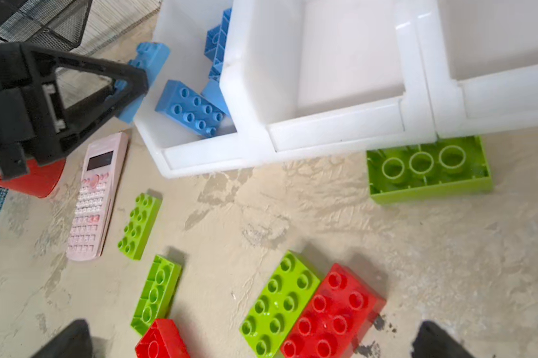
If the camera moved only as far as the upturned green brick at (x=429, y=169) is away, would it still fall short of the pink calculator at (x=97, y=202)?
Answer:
yes
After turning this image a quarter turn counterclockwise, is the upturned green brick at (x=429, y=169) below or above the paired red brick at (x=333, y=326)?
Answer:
above
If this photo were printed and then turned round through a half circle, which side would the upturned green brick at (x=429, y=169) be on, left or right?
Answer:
left
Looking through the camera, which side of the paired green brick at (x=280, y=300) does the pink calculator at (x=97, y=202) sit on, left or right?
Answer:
left
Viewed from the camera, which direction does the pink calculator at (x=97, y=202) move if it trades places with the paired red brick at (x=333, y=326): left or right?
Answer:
right
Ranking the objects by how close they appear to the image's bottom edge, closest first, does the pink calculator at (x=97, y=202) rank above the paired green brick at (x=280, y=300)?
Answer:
no
